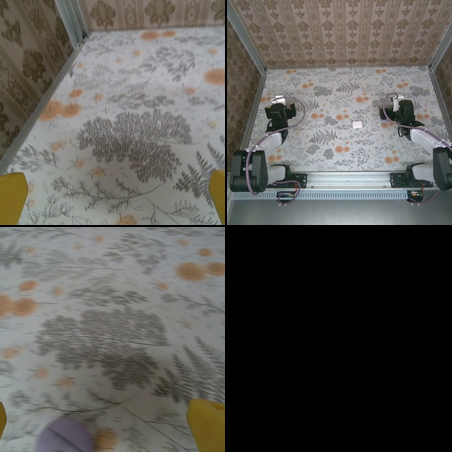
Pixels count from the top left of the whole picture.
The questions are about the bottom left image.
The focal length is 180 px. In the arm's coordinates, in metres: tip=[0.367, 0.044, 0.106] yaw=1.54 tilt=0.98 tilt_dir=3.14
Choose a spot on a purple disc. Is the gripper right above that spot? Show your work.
Purple disc: at (64, 435)
Where the gripper would land: (99, 426)
Gap right in the picture ~ -0.028 m
Gap up in the picture ~ -0.008 m
Picture right, in the arm's axes = (cos(yaw), sin(yaw)) = (cos(1.54), sin(1.54)) = (0.031, 1.000)
Picture up, in the arm's axes = (-sin(yaw), cos(yaw)) = (-1.000, 0.031)
Move = gap right * picture right + gap up * picture up = -0.028 * (0.031, 1.000) + (-0.008) * (-1.000, 0.031) = (0.007, -0.028) m
Goal = tip + move = (0.367, 0.044) + (0.007, -0.028) = (0.374, 0.016) m
Length of the move = sqrt(0.007**2 + (-0.028)**2) = 0.029 m
Lined up (within 0.02 m)? 0.029 >= 0.02, so no
